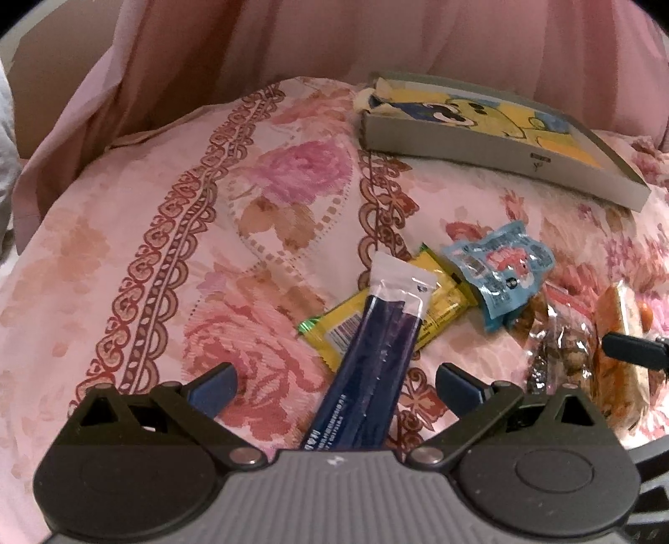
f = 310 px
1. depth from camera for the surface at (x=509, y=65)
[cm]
41.7 cm.
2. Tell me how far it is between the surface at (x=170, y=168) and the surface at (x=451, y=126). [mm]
278 mm.
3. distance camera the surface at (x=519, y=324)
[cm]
19.5 cm.
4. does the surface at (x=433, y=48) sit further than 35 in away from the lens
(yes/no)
No.
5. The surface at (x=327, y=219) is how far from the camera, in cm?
21.3 cm.
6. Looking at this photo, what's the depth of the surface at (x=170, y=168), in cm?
27.5 cm.
